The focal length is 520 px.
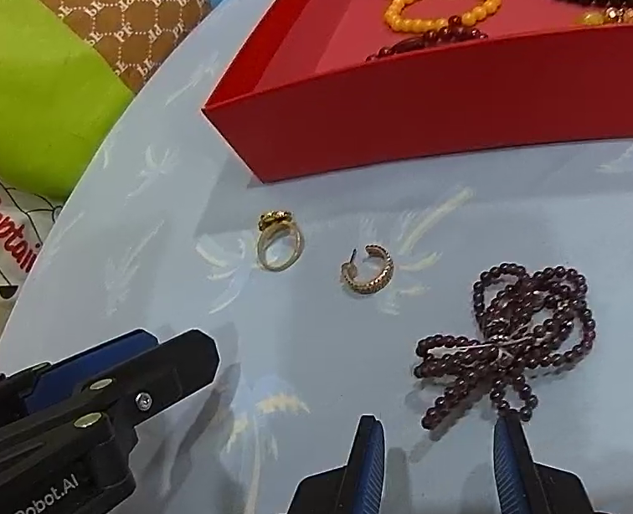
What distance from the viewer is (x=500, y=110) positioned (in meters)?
0.168

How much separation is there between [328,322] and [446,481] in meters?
0.071

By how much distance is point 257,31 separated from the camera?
0.238 meters

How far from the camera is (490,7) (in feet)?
0.786

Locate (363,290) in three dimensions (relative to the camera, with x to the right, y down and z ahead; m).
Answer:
(0.016, 0.012, 0.179)

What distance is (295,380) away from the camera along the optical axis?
0.174 meters

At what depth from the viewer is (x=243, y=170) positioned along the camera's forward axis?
26.1 cm

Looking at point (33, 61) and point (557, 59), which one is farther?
point (33, 61)

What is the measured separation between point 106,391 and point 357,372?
0.079 metres

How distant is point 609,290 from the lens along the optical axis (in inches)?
5.31

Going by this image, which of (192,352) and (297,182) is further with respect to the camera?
(297,182)

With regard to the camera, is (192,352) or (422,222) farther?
(422,222)

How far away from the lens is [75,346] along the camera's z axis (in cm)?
25.6

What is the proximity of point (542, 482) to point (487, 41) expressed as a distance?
12.7 cm

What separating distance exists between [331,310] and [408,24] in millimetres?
170

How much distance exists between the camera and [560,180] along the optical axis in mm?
165

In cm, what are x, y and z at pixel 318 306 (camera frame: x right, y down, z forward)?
(0.1, 1.8, 18.7)
